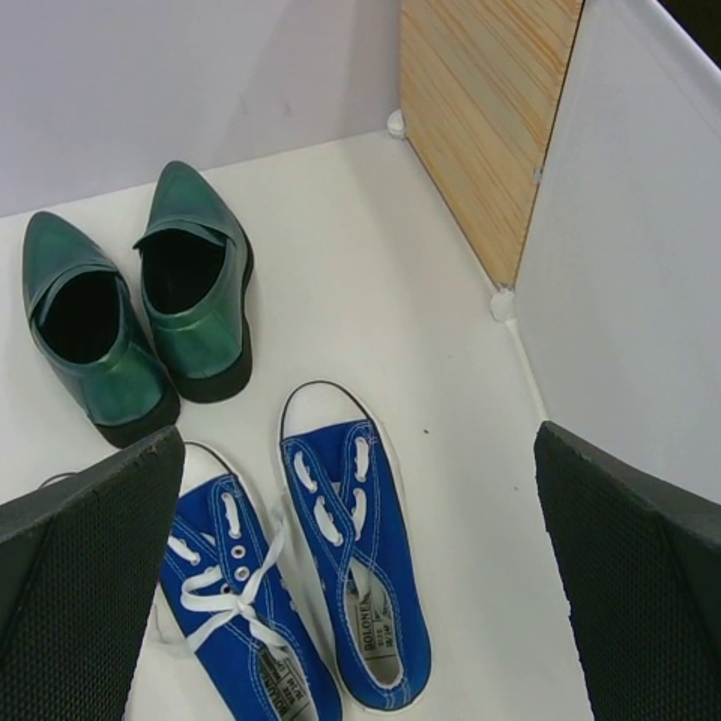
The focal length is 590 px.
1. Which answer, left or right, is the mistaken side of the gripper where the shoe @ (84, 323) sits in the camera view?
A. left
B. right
B.
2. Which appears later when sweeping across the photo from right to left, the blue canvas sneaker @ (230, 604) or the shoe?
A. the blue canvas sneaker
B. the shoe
B.
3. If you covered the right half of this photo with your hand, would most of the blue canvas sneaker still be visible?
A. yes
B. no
A.
